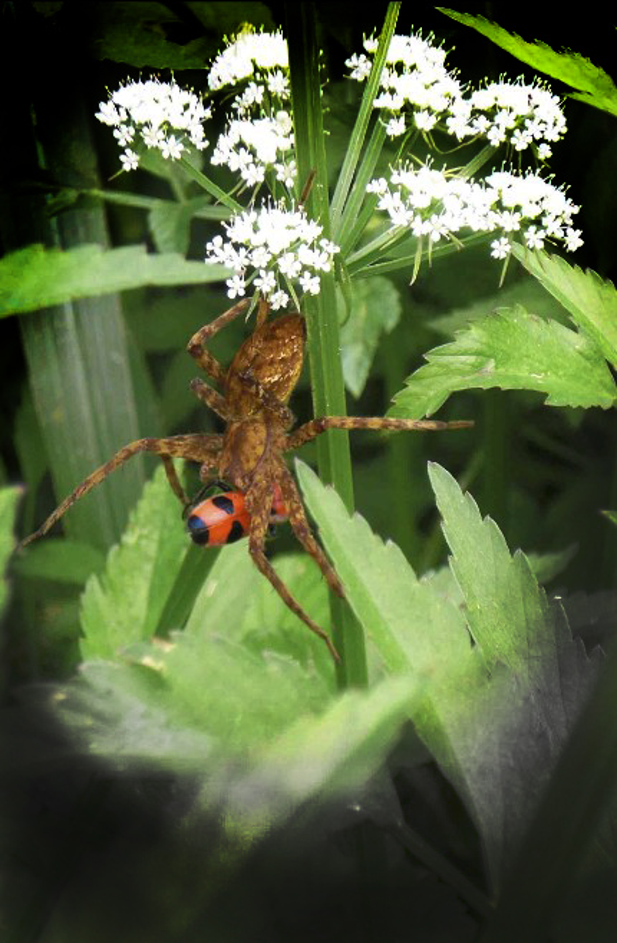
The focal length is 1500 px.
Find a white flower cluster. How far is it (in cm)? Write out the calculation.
Pixel: (451, 99)
Edges: (347, 62), (563, 134)
Span in the image = sqrt((563 - 347)^2 + (134 - 62)^2) = 228 px
Real span ≈ 1.8 cm
Distance from the camera = focal length * real span / span in the image = 1500 * 1.8 / 228 = 11.8 cm
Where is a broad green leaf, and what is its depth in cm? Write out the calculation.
Pixel: (515, 683)
Edges: (441, 468), (498, 881)
Span in the image = sqrt((498 - 441)^2 + (881 - 468)^2) = 417 px
Real span ≈ 3.2 cm
Distance from the camera = focal length * real span / span in the image = 1500 * 3.2 / 417 = 11.5 cm
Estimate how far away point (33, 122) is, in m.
0.13
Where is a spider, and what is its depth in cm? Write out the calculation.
Pixel: (254, 441)
Edges: (246, 299), (336, 660)
Span in the image = sqrt((336 - 246)^2 + (660 - 299)^2) = 372 px
Real span ≈ 3.0 cm
Distance from the camera = focal length * real span / span in the image = 1500 * 3.0 / 372 = 12.1 cm
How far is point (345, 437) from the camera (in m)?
0.12
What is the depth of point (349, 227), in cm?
11.6
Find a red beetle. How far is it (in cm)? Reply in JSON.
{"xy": [227, 518], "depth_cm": 12.1}
